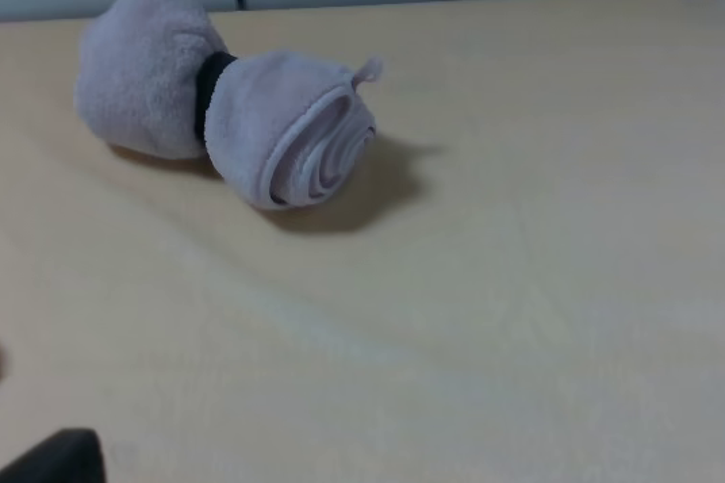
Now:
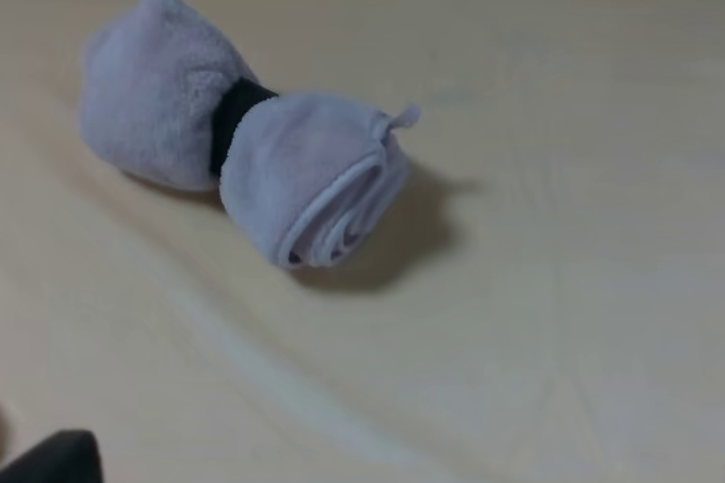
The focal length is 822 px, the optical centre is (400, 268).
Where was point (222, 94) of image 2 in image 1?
[204, 56]
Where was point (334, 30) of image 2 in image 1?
[303, 43]
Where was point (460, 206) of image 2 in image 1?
[425, 165]
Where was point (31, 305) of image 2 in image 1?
[28, 255]
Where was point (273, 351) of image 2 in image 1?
[258, 282]
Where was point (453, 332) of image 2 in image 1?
[426, 259]
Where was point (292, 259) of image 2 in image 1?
[274, 197]
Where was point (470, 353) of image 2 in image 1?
[443, 275]
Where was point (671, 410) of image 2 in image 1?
[635, 311]
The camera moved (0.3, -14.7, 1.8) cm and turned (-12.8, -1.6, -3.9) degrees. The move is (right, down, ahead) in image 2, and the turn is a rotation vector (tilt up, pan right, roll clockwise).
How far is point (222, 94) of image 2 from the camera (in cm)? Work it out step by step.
In image 1: (204, 56)
Lens distortion: small
Corrected for the turn = (204, 56) rotated by (12.8, 1.6, 3.9) degrees = (234, -167)
Parallax in y = -167 - 94 = -261 px
Pixels from centre = -167 - 268 = -435 px
Depth = (focal length * move down - pixels from centre * move ahead) / parallax = (822 * (-14.7) - (-435) * 1.8) / (-261) = (-12083.4 - (-783)) / (-261) = -11300.4 / (-261) = 43.3 cm
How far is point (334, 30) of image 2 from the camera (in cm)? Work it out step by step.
In image 1: (303, 43)
Lens distortion: small
Corrected for the turn = (303, 43) rotated by (12.8, 1.6, 3.9) degrees = (342, -176)
Parallax in y = -176 - 30 = -206 px
Pixels from centre = -176 - 268 = -444 px
Depth = (focal length * move down - pixels from centre * move ahead) / parallax = (822 * (-14.7) - (-444) * 1.8) / (-206) = (-12083.4 - (-799.2)) / (-206) = -11284.2 / (-206) = 54.8 cm
